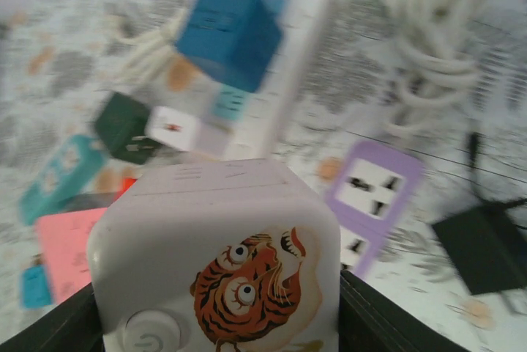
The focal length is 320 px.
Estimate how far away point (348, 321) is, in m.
0.075
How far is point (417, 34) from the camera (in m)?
0.220
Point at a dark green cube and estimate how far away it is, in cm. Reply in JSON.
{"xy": [121, 121], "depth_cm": 33.0}
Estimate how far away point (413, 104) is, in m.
0.217
